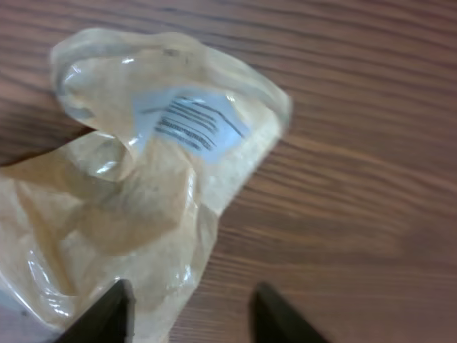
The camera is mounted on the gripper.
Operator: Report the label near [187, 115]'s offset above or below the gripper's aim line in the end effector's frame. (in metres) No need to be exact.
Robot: The gripper should go 0.03 metres up.
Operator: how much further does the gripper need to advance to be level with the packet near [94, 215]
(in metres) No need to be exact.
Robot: Around 0.06 metres to go.
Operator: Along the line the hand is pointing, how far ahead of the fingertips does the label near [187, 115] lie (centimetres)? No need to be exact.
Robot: About 8 centimetres along the axis.
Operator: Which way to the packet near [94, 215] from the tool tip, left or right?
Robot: Left, no doubt.
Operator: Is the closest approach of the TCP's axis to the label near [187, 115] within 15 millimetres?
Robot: no
